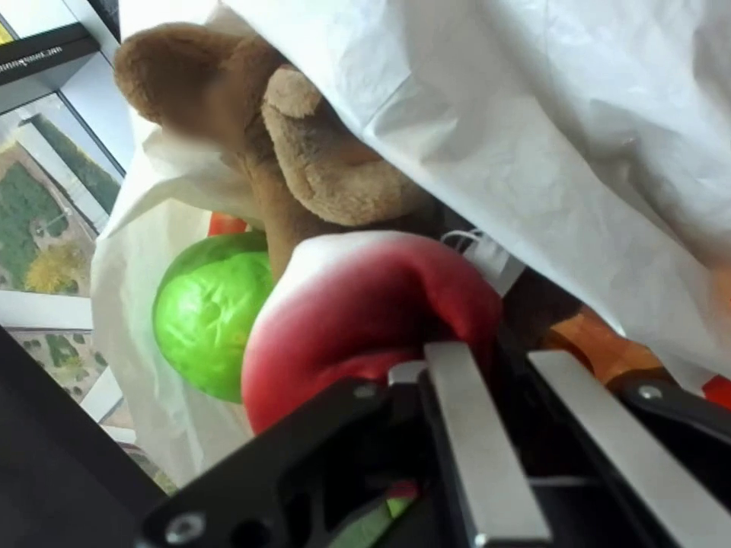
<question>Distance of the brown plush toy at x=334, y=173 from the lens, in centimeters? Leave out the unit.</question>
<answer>16.3</answer>
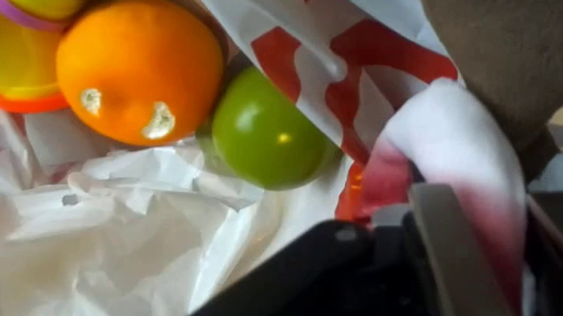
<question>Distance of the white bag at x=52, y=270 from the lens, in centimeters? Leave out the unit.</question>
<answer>30.9</answer>
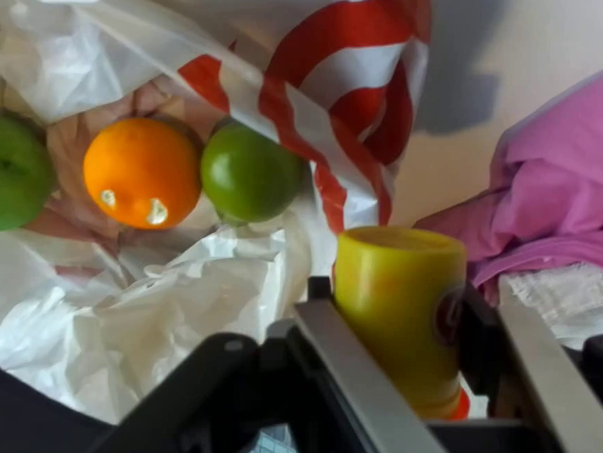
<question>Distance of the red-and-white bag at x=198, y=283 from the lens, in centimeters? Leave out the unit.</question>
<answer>34.8</answer>
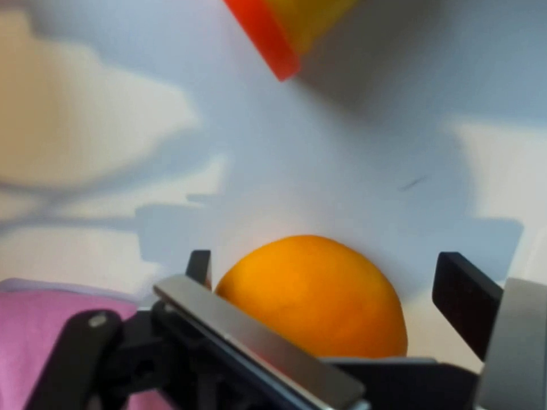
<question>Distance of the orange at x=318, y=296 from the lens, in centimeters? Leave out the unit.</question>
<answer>15.2</answer>
